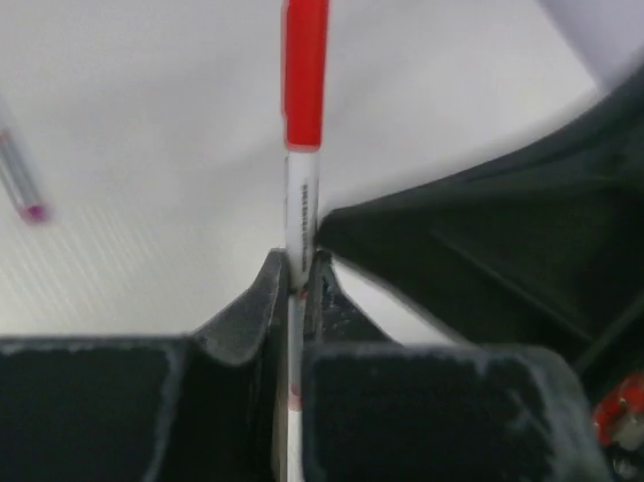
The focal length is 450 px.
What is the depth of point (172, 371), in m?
0.033
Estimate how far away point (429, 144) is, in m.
0.386
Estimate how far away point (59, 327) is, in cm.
23.0
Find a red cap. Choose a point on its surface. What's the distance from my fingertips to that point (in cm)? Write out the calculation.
Where the fingertips would meet: pixel (328, 266), depth ~ 14.9 cm
Red cap: pixel (307, 6), depth ~ 11.5 cm
Ahead = object depth - fingertip depth = 11.5 - 14.9 = -3.4 cm
Right of the fingertips ~ -0.6 cm
Down from the fingertips ~ -7.1 cm
Straight-line distance = sqrt(ahead**2 + right**2 + down**2) = sqrt((-3.4)**2 + (-0.6)**2 + (-7.1)**2) = 7.9 cm
